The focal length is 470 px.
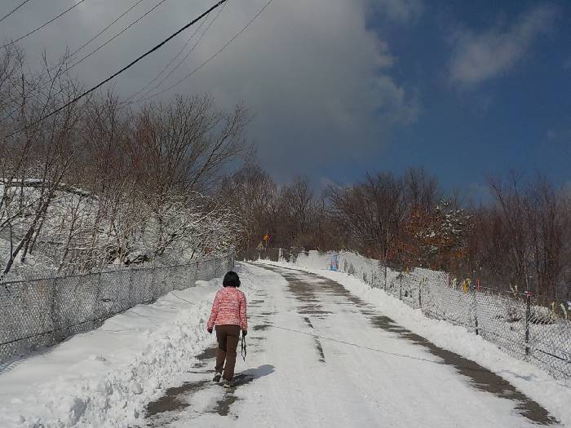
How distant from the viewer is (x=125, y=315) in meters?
11.4

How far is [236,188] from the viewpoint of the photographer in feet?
117

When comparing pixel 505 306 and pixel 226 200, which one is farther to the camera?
pixel 226 200

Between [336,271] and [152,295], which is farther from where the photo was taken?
[336,271]

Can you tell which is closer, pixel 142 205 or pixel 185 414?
pixel 185 414

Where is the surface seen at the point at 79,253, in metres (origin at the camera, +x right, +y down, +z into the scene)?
(-6.11, 1.16, 13.85)

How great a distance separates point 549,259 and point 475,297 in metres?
20.6

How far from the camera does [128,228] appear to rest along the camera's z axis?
16.5m

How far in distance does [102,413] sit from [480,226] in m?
42.2

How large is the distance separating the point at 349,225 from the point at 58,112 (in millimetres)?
52358

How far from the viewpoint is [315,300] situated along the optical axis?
20219 millimetres

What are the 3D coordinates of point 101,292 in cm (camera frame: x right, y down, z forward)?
(-403, 172, 1022)

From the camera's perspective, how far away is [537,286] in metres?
28.3

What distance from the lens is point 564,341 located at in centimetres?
962

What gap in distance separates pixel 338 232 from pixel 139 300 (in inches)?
2001

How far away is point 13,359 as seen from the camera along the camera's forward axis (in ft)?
22.9

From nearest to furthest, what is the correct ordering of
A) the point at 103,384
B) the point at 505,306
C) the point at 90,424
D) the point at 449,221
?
the point at 90,424, the point at 103,384, the point at 505,306, the point at 449,221

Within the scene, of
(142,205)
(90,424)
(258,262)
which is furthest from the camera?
(258,262)

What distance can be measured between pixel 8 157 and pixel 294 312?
9691 millimetres

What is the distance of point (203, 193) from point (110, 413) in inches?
824

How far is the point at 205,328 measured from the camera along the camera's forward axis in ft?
39.2

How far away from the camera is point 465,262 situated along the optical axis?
137 ft

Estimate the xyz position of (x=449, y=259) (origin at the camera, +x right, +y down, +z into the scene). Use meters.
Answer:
(14.31, 4.00, 40.81)
